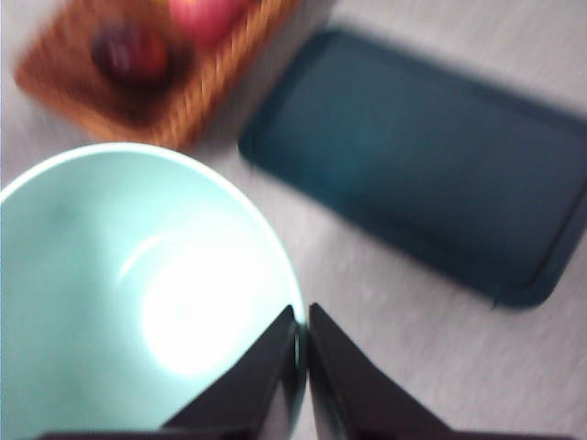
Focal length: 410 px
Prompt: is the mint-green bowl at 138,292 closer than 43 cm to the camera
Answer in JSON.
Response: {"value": true}

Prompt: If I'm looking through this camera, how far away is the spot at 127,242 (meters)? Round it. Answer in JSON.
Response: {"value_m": 0.17}

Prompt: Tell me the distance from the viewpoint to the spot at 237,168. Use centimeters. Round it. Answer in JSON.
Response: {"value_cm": 37}

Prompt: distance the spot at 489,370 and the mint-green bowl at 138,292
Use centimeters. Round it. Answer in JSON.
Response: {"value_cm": 23}

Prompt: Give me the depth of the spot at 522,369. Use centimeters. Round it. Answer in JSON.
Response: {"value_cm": 28}

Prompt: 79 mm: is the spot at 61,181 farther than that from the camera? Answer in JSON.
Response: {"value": true}

